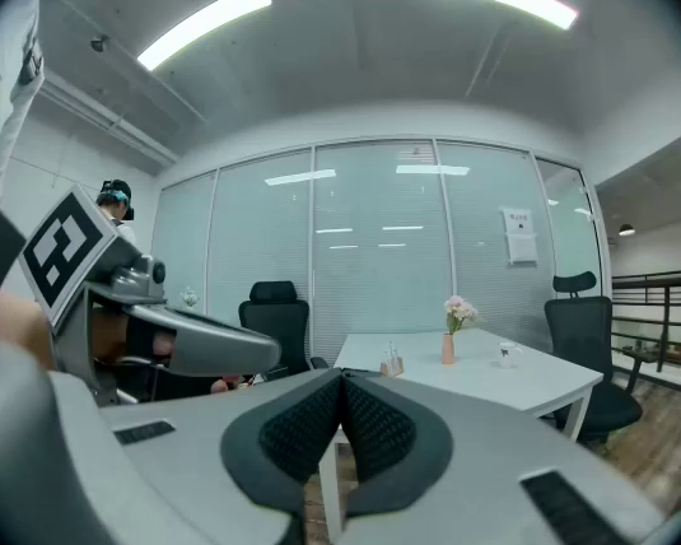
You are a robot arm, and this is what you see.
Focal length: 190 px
(1) Is the camera closer to pixel (376, 99) than to pixel (353, 352)? Return JSON.
Solution: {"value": false}
(2) Please report the distance between the lens and pixel (203, 166). Give it in feet. Return JSON.
Solution: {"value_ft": 6.2}
(3) how far away is pixel (253, 227) from the camera in this shot
Give it in feet. Return JSON.
Solution: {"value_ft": 5.5}
